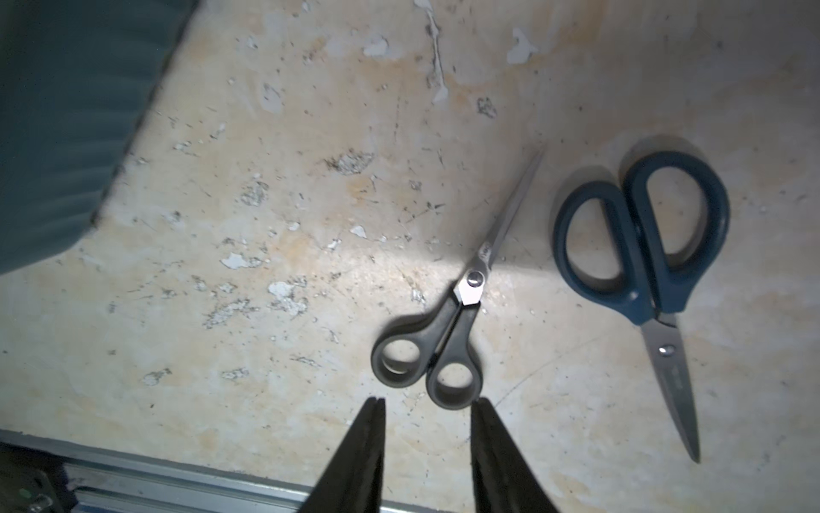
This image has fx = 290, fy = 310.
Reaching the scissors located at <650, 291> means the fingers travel 104 mm right, 15 mm up and 47 mm forward.
